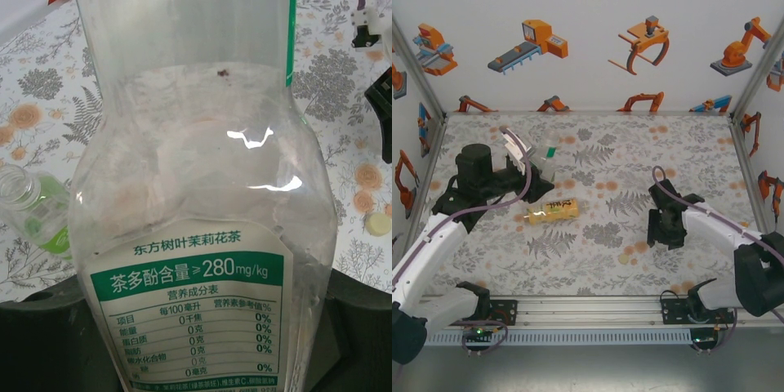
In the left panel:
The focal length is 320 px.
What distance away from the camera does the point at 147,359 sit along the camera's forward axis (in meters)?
0.078

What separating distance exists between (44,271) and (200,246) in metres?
0.359

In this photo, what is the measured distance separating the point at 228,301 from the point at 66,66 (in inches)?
20.10

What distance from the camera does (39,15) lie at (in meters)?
0.544

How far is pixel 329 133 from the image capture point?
461 mm

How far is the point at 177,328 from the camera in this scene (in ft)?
0.248

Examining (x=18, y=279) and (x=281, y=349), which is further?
(x=18, y=279)

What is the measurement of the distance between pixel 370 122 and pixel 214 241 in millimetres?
494

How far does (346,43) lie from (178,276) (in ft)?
1.960

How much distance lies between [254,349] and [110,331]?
3.5cm

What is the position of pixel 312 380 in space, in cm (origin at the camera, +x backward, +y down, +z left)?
(-8.0, 4.8, -3.0)

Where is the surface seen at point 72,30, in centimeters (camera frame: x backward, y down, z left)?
(-51.5, -26.4, 19.7)

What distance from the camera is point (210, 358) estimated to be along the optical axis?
0.258 ft

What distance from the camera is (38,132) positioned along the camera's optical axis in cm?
44.3

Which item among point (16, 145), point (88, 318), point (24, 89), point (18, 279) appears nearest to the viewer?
point (88, 318)

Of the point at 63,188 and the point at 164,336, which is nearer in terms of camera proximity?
the point at 164,336

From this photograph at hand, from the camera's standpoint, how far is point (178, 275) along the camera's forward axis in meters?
0.072

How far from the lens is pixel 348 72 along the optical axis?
0.507 metres

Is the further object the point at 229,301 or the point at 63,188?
the point at 63,188

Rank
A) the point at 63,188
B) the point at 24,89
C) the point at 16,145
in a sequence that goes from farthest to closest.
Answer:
1. the point at 24,89
2. the point at 16,145
3. the point at 63,188

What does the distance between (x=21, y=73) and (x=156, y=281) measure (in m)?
0.517

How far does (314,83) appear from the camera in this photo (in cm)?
49.5

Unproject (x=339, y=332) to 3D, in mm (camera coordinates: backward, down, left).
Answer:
(-65, 29, -30)
